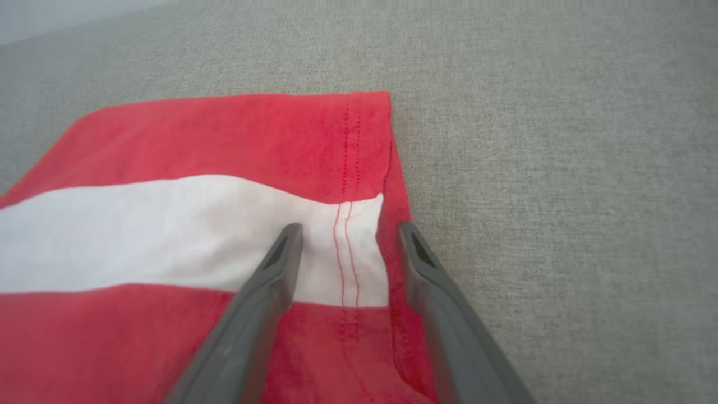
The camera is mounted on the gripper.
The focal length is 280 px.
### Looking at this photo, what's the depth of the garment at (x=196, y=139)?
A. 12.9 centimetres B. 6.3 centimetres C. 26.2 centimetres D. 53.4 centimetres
A

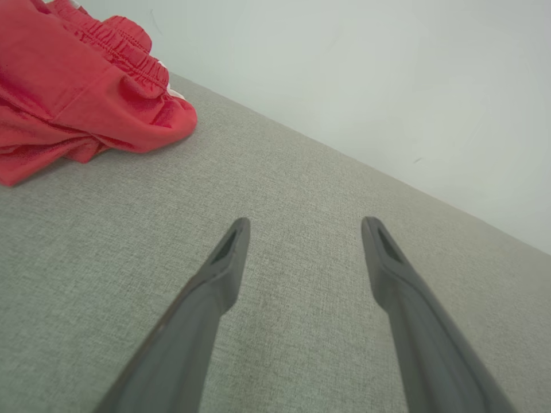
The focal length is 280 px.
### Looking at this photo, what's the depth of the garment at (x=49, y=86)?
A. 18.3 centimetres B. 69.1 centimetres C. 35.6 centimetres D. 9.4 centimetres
A

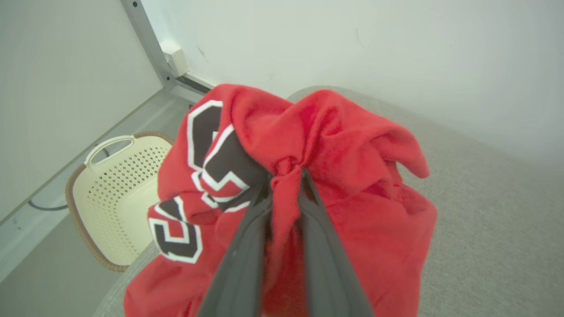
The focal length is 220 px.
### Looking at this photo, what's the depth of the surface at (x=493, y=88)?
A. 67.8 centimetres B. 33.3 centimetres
B

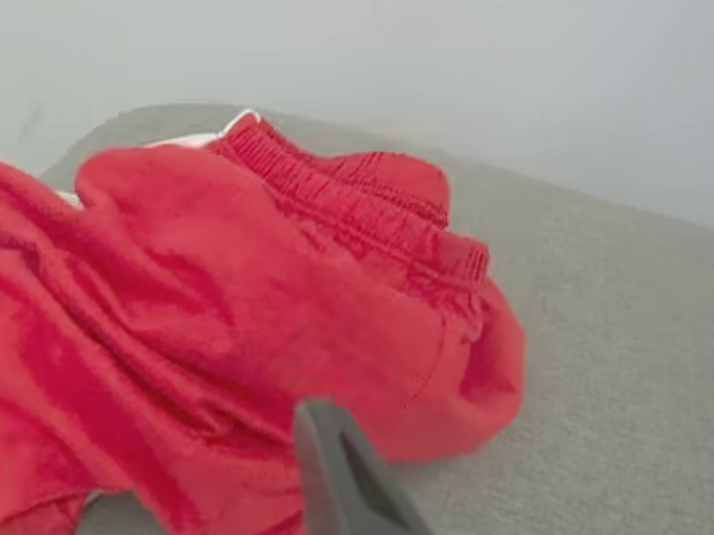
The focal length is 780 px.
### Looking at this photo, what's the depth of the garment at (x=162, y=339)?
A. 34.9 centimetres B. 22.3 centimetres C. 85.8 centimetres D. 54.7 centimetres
B

